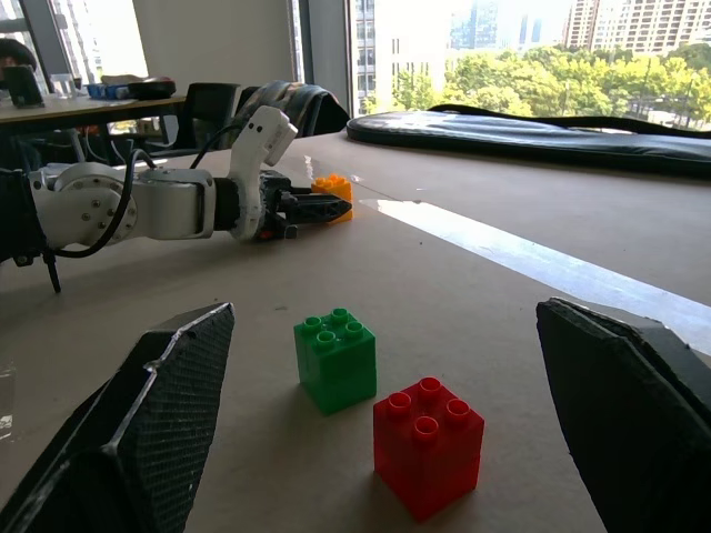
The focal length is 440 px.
Tell me if the green cube seen at [334, 344] is wider than 2.9 cm. Yes or no?
yes
Which is at less depth: the green cube seen at [334, 344] or the red cube seen at [428, 433]?
red cube
